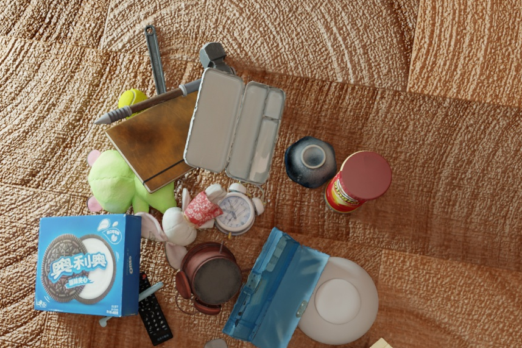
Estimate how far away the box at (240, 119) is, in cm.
113.6
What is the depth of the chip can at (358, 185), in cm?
105.5
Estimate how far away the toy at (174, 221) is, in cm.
111.6
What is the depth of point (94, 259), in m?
1.094
